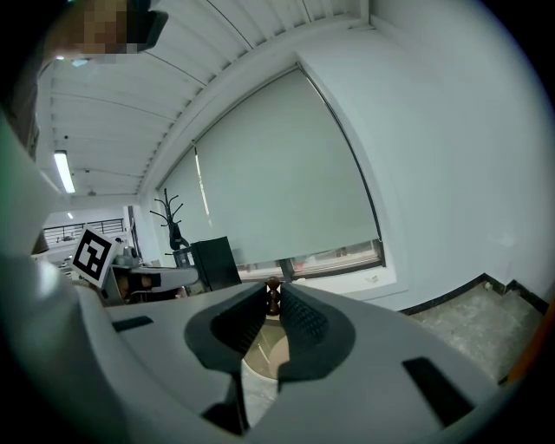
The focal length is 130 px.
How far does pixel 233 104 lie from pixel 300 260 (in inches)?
82.08

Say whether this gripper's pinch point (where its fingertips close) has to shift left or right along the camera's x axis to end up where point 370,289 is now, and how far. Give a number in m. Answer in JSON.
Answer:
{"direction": "right", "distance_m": 0.678}

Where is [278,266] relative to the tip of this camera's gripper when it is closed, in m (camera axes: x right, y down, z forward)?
(0.031, 0.532, 1.486)

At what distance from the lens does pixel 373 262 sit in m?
0.995

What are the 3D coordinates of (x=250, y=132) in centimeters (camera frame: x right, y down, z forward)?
(-28.6, -94.4, 124.1)

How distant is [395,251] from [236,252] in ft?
4.945

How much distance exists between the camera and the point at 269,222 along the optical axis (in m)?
1.263

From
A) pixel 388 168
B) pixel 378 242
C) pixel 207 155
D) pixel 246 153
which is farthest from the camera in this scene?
pixel 207 155

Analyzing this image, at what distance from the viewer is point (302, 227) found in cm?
113.7

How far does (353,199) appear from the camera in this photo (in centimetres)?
93.9

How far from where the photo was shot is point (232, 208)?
1.436 m

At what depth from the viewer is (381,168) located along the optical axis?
0.664m

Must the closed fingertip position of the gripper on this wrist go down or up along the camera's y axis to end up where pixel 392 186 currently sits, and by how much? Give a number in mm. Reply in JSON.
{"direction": "up", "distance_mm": 266}

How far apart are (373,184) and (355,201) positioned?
0.659 feet

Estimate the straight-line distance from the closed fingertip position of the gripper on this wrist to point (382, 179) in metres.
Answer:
0.928

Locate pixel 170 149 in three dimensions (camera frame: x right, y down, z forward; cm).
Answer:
(-173.8, -115.3, 164.0)

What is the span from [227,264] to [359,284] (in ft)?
3.767

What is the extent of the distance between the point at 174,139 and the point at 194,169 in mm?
619

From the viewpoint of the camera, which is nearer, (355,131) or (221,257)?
(355,131)

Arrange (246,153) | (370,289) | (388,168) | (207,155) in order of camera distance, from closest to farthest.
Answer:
(388,168) → (370,289) → (246,153) → (207,155)

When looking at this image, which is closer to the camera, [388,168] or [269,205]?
[388,168]

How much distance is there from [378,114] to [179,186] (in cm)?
266.6

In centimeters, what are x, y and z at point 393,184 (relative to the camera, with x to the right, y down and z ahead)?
(72.5, -22.4, 64.5)

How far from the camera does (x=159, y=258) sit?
2274 millimetres

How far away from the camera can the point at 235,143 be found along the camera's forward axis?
1.330 m

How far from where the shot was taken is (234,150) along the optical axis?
1.345 metres

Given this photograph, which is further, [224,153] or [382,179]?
[224,153]
